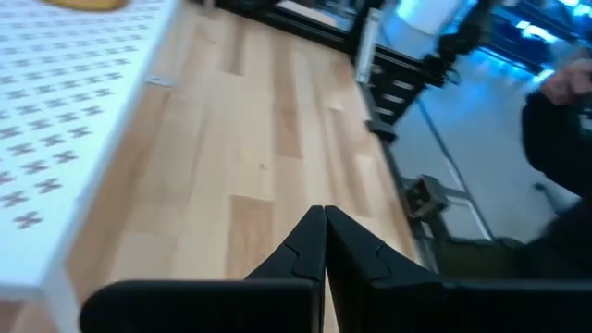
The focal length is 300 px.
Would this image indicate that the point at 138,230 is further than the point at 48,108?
Yes

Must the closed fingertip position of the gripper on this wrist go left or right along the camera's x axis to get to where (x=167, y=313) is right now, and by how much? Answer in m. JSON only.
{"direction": "left", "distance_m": 0.026}

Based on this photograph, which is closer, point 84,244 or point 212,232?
point 84,244

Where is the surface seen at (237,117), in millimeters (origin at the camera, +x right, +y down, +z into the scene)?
(-87, -75, 428)

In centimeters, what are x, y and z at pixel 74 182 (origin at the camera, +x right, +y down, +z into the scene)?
(-10.6, 0.6, 14.0)

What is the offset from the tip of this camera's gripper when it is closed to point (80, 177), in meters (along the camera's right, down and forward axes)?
(-0.115, -0.015, 0.034)

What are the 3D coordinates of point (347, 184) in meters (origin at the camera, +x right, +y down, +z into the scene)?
(0.069, 0.021, 0.421)

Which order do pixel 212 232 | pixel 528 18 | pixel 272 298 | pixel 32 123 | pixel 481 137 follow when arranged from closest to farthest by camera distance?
pixel 272 298 < pixel 32 123 < pixel 212 232 < pixel 481 137 < pixel 528 18

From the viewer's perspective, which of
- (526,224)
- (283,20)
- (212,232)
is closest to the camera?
(212,232)

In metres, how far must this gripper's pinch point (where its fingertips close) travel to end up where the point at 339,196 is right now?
0.294

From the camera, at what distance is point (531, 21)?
4165 mm

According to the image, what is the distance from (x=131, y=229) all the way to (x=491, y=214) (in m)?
2.445

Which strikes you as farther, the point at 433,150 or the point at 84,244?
the point at 433,150

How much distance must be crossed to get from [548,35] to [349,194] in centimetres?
542.1

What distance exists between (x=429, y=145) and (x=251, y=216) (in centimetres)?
240.9

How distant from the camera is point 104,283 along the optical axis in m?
0.237

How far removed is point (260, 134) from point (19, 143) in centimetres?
29.3

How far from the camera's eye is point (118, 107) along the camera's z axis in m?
0.180

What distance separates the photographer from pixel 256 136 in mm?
417

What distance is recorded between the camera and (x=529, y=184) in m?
2.676

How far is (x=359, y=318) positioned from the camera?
0.065 meters

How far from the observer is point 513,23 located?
4.264 meters

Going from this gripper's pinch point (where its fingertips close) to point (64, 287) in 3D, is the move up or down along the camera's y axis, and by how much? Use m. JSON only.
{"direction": "down", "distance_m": 0.031}

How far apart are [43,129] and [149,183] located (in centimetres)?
16.2

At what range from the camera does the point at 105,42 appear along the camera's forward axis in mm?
215

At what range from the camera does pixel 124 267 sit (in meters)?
0.250

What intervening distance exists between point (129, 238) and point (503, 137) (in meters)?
3.753
